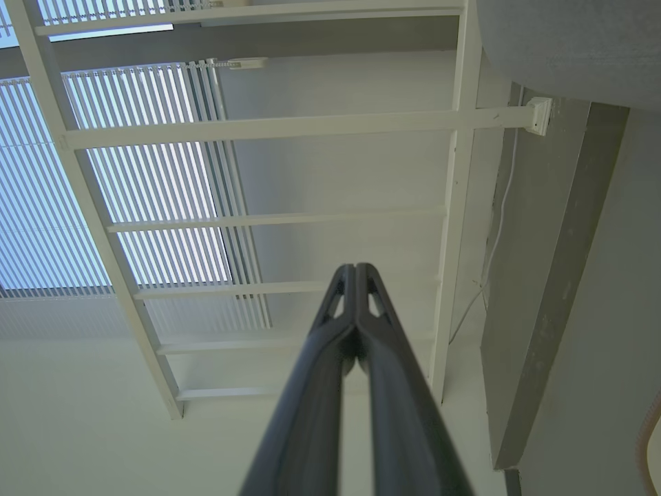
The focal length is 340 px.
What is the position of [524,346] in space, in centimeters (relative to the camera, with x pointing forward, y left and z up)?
(83.1, -49.4, -25.1)

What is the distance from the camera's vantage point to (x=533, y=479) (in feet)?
2.89

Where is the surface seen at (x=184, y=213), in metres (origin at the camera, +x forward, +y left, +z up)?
(0.958, 0.410, 0.097)

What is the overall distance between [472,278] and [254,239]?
2.226 feet

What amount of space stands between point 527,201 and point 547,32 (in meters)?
0.52

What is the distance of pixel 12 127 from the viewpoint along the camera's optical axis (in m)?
0.88

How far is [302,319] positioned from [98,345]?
28.92 inches

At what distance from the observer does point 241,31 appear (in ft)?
2.37

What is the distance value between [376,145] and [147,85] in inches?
22.56

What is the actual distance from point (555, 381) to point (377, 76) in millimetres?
854

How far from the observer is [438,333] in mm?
945

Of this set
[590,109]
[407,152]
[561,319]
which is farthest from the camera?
[407,152]

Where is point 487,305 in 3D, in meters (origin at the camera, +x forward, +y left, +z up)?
(0.926, -0.442, -0.163)

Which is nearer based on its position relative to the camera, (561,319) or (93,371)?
(561,319)

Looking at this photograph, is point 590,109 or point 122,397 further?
point 122,397

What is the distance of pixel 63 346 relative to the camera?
120.3 centimetres

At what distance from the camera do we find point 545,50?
258mm

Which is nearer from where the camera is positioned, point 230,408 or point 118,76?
point 118,76

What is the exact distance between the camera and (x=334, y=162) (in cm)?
94.5

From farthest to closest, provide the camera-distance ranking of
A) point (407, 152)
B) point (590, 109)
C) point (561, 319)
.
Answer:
point (407, 152)
point (561, 319)
point (590, 109)

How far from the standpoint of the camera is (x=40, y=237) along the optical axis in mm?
1053

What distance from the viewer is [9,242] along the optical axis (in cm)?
106.3

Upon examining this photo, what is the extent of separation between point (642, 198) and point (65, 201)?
1358 millimetres
